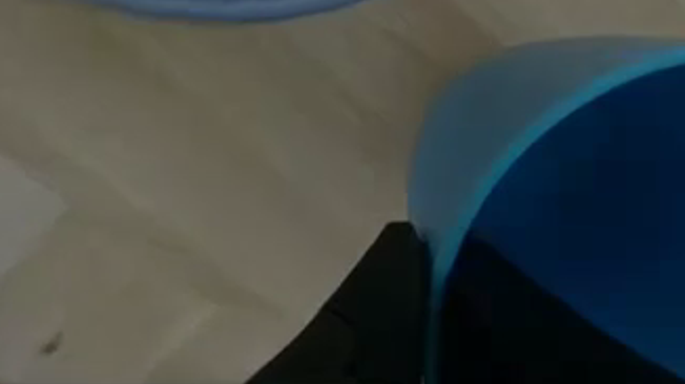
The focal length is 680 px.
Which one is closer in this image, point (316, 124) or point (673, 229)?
point (673, 229)

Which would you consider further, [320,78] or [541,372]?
[320,78]

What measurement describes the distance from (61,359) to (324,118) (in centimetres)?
25.2

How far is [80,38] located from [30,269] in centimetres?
21.1

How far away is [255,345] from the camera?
1.313ft

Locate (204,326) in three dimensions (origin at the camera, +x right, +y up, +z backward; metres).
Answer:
(-0.077, -0.074, -0.388)

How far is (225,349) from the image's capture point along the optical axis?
397 millimetres

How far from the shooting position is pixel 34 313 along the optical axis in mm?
361

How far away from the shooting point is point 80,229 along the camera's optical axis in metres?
0.350

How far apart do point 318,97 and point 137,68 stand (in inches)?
2.01

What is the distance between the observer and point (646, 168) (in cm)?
15.1

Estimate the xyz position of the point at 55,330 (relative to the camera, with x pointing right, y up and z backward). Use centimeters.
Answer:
(-15.1, -7.2, -36.8)

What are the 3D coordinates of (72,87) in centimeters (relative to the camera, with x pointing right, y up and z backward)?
(-7.2, 2.8, -18.2)

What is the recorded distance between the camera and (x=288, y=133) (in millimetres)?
201

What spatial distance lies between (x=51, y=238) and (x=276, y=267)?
182 mm

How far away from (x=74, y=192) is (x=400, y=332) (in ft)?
0.486

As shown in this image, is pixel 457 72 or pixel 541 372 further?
pixel 457 72

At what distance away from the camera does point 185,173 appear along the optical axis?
198mm

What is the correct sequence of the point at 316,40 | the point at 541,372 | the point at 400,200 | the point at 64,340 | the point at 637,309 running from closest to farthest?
the point at 541,372, the point at 637,309, the point at 316,40, the point at 400,200, the point at 64,340

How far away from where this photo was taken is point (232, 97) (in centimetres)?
19.3

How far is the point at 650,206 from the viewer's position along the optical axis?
0.153m

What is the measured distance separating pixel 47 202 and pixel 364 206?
0.649ft

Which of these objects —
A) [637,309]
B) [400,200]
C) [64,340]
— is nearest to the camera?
[637,309]
